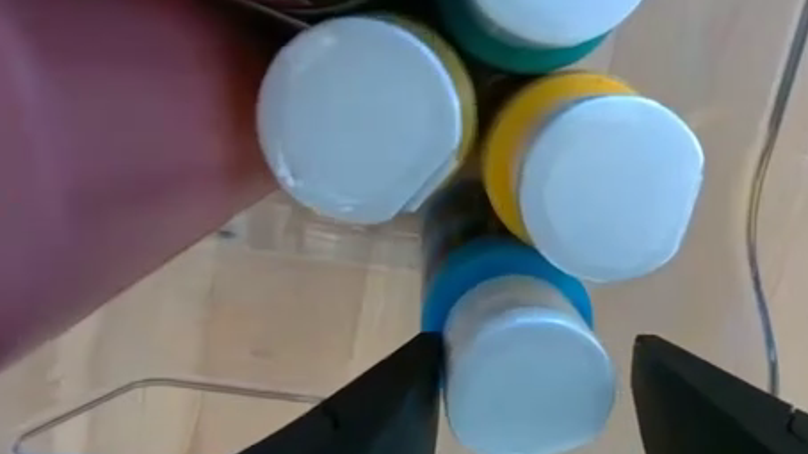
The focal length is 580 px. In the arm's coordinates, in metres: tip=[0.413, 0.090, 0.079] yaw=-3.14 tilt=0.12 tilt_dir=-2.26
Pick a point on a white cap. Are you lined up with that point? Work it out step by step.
White cap: at (522, 369)
Where the gripper would land: (535, 358)
Gap right in the picture ≈ -0.006 m
Gap up in the picture ≈ 0.009 m
Picture right, in the arm's axes = (cos(yaw), sin(yaw)) = (cos(-3.14), sin(-3.14)) = (-1.000, -0.002)
Picture up, in the arm's axes = (-sin(yaw), cos(yaw)) = (0.002, -1.000)
Move = gap right * picture right + gap up * picture up = -0.006 * (-1.000, -0.002) + 0.009 * (0.002, -1.000) = (0.006, -0.009) m
Goal = tip + move = (0.413, 0.090) + (0.006, -0.009) = (0.419, 0.081) m
Length of the move = sqrt(0.006^2 + (-0.009)^2) = 0.011 m
Lined up (within 0.02 m)? 0.011 < 0.02, so yes
